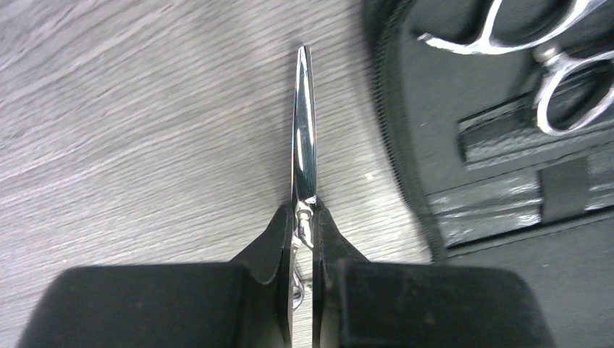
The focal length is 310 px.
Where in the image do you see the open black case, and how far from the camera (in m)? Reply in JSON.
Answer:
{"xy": [507, 167], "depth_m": 0.122}

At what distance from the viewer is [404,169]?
0.124 metres

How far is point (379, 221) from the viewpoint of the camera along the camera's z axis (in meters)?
0.155

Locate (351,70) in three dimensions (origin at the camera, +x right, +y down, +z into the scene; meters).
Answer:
(0.016, -0.037, 0.110)

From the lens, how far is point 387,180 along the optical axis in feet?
0.457

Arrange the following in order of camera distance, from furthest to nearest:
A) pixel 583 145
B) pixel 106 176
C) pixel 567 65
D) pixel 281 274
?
1. pixel 106 176
2. pixel 583 145
3. pixel 567 65
4. pixel 281 274

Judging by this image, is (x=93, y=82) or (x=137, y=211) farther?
(x=137, y=211)

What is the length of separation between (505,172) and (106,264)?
0.678 ft

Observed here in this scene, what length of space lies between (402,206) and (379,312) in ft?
0.405

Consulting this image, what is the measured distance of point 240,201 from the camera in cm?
14.7

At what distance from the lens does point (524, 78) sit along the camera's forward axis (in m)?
0.100

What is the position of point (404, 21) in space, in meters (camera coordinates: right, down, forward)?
(0.029, -0.046, 0.093)

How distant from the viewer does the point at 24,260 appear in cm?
17.4

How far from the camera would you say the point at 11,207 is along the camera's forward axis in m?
0.150

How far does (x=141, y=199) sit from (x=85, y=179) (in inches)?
0.98

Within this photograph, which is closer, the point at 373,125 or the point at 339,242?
the point at 339,242

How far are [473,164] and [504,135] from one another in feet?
0.049

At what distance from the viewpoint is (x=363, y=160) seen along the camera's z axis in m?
0.133
